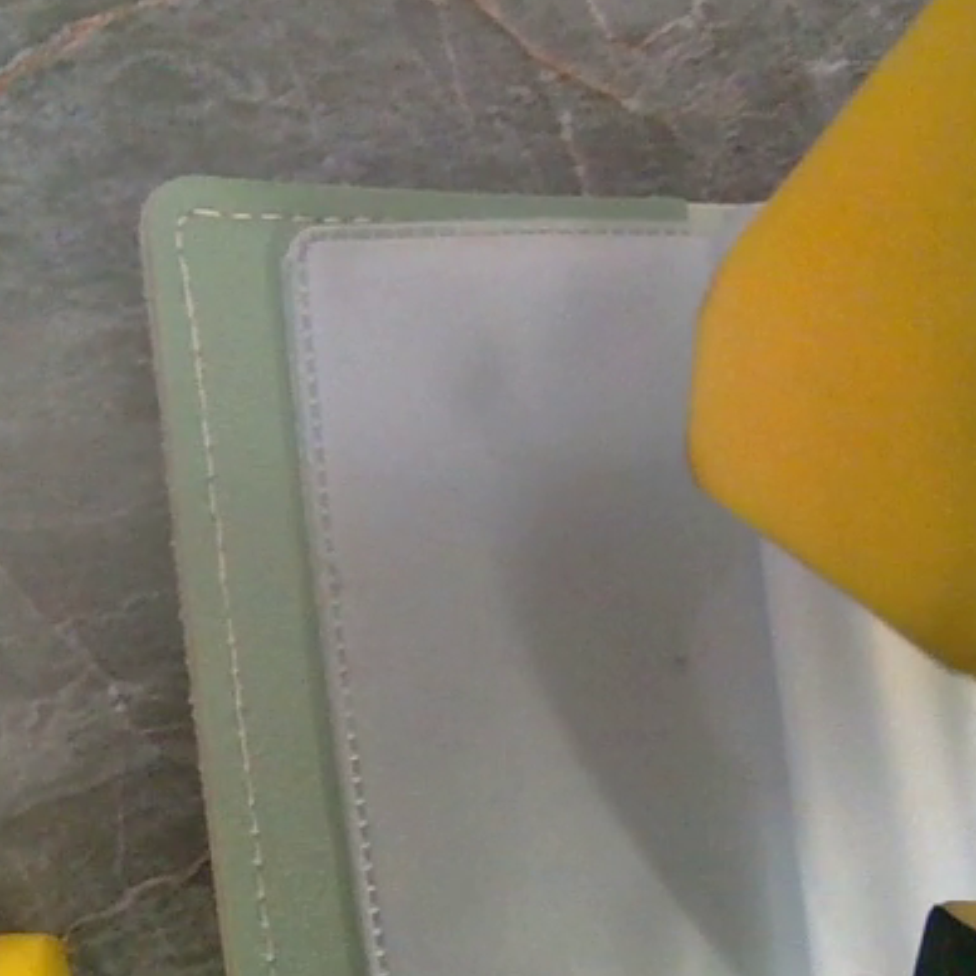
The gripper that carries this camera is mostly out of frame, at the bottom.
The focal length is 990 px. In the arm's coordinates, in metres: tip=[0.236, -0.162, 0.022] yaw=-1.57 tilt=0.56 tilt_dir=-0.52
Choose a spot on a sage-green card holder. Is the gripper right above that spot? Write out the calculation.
Sage-green card holder: at (594, 813)
Spot straight below the gripper: (475, 939)
Offset right in the image ≈ 0.013 m
Offset up in the image ≈ 0.012 m
Image right, in the arm's axes = (cos(yaw), sin(yaw)) = (cos(-1.57), sin(-1.57)) = (0.001, -1.000)
Image up, in the arm's axes = (-sin(yaw), cos(yaw)) = (1.000, 0.001)
Move = offset right * image right + offset up * image up = 0.013 * (0.001, -1.000) + 0.012 * (1.000, 0.001) = (0.012, -0.013) m
Goal = tip + move = (0.236, -0.162) + (0.012, -0.013) = (0.248, -0.175) m
Distance to move = sqrt(0.012^2 + (-0.013)^2) = 0.018 m
Lined up (within 0.02 m)? 0.018 < 0.02, so yes
